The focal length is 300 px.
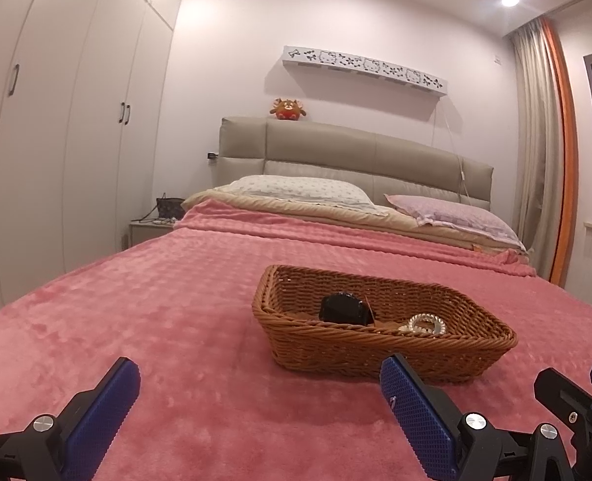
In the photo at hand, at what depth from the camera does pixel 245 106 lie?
1897 mm

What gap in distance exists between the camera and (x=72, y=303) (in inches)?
12.27

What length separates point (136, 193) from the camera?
1.729 metres

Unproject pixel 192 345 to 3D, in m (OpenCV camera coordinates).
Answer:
(-0.104, 0.105, 0.279)

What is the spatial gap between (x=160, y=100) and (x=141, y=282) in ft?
6.289

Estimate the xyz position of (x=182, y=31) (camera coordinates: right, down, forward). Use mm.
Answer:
(-790, -1641, 1782)

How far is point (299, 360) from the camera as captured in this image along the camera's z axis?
254 millimetres

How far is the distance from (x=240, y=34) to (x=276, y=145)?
97.3 centimetres

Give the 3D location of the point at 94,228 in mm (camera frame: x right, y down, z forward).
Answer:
(-1029, -88, 1311)

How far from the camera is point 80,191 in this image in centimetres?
115.8

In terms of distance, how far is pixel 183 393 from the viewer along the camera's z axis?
0.669 ft

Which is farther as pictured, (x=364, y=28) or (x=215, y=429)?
(x=364, y=28)

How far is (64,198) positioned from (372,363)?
54.18 inches

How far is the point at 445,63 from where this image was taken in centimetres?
184.8

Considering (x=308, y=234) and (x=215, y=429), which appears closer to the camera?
(x=215, y=429)

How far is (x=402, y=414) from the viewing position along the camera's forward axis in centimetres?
8.4

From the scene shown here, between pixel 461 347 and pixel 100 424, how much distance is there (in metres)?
0.271

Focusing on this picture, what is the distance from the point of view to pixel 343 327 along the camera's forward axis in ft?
0.769

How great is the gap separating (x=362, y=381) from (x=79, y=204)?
1.444 m

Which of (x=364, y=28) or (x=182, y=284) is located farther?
(x=364, y=28)

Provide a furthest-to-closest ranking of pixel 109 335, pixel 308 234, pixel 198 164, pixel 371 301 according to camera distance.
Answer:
pixel 198 164, pixel 308 234, pixel 371 301, pixel 109 335

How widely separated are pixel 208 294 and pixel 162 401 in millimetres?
244

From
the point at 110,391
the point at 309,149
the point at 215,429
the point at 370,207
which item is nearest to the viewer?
the point at 110,391
